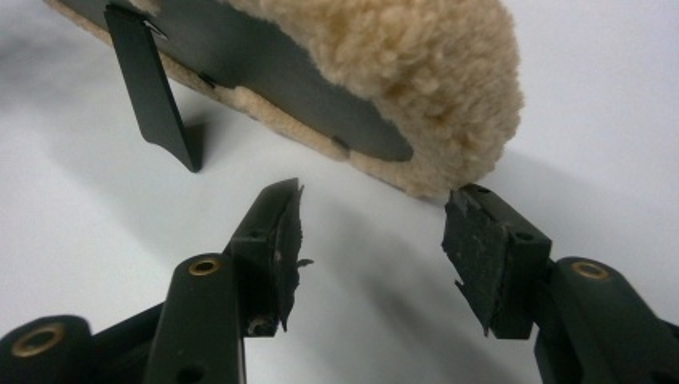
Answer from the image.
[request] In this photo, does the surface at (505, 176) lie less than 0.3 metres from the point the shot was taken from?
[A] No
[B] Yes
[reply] [B]
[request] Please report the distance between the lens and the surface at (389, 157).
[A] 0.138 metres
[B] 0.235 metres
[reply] [A]
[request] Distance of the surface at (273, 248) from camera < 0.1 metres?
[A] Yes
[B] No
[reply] [A]
